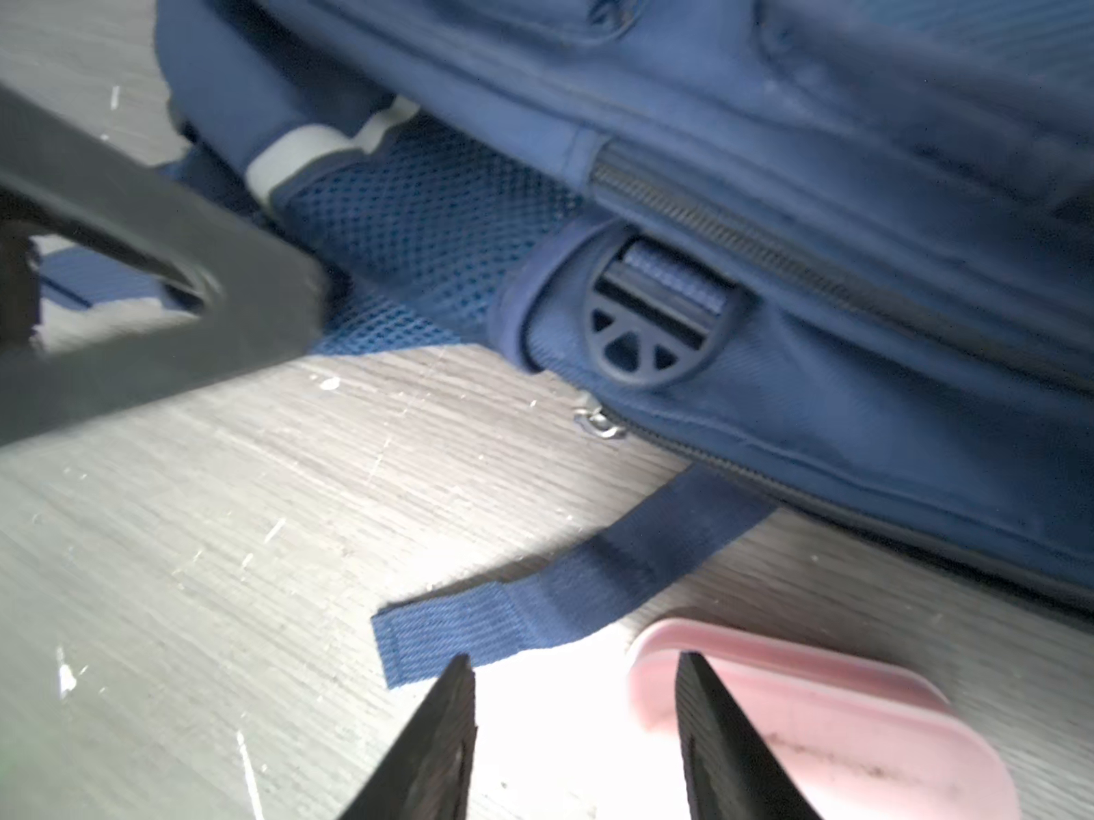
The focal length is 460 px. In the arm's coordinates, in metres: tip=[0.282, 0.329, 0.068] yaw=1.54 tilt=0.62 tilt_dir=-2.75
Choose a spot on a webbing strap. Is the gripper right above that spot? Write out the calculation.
Webbing strap: at (562, 603)
Going straight down, the gripper lands at: (622, 603)
Offset right in the image: about -0.019 m
Offset up in the image: about -0.001 m
Image right, in the arm's axes = (cos(yaw), sin(yaw)) = (cos(1.54), sin(1.54)) = (0.031, 1.000)
Image up, in the arm's axes = (-sin(yaw), cos(yaw)) = (-1.000, 0.031)
Move = offset right * image right + offset up * image up = -0.019 * (0.031, 1.000) + (-0.001) * (-1.000, 0.031) = (0.000, -0.019) m
New position = tip + move = (0.282, 0.329) + (0.000, -0.019) = (0.282, 0.310) m
Distance to move = sqrt(0.000^2 + (-0.019)^2) = 0.019 m
Lined up (within 0.02 m)? 0.019 < 0.02, so yes
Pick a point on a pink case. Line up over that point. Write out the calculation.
Pink case: at (803, 709)
Going straight down, the gripper lands at: (622, 603)
Offset right in the image: about 0.046 m
Offset up in the image: about -0.013 m
Image right, in the arm's axes = (cos(yaw), sin(yaw)) = (cos(1.54), sin(1.54)) = (0.031, 1.000)
Image up, in the arm's axes = (-sin(yaw), cos(yaw)) = (-1.000, 0.031)
Move = offset right * image right + offset up * image up = 0.046 * (0.031, 1.000) + (-0.013) * (-1.000, 0.031) = (0.014, 0.046) m
New position = tip + move = (0.282, 0.329) + (0.014, 0.046) = (0.296, 0.375) m
Distance to move = sqrt(0.014^2 + 0.046^2) = 0.048 m
Lined up before moving (within 0.02 m)? 0.048 >= 0.02, so no
